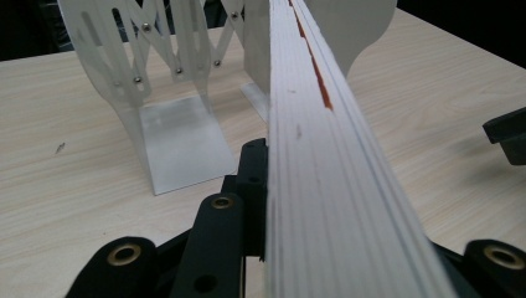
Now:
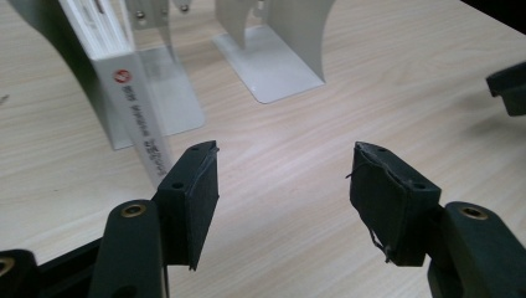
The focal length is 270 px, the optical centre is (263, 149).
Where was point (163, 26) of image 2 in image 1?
[198, 78]
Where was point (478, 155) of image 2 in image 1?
[503, 202]
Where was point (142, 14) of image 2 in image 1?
[180, 70]
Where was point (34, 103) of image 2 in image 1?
[85, 150]
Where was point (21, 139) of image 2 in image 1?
[75, 184]
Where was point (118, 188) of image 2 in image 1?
[158, 232]
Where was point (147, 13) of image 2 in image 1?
[184, 68]
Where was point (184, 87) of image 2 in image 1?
[216, 134]
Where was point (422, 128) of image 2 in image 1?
[443, 174]
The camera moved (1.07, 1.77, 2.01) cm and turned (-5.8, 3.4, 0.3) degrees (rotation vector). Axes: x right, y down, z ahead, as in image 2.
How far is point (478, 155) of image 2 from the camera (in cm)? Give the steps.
Match in image 1: (503, 202)
Lens distortion: small
Without the rotation = (503, 202) rotated by (5.8, -3.4, -0.3) degrees = (473, 171)
Disparity in y = 171 - 155 = 16 px
Pixels from centre = 171 - 149 = 22 px
Depth = (focal length * move down - pixels from centre * move ahead) / disparity = (270 * 1.77 - 22 * 2.01) / 16 = (477.9 - 44.22) / 16 = 433.68 / 16 = 27.1 cm
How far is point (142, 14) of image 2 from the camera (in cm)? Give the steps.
Match in image 1: (180, 70)
Lens distortion: small
Without the rotation = (180, 70) rotated by (5.8, -3.4, -0.3) degrees = (158, 38)
Disparity in y = 38 - 14 = 24 px
Pixels from centre = 38 - 149 = -111 px
Depth = (focal length * move down - pixels from centre * move ahead) / disparity = (270 * 1.77 - (-111) * 2.01) / 24 = (477.9 - (-223.11)) / 24 = 701.01 / 24 = 29.2 cm
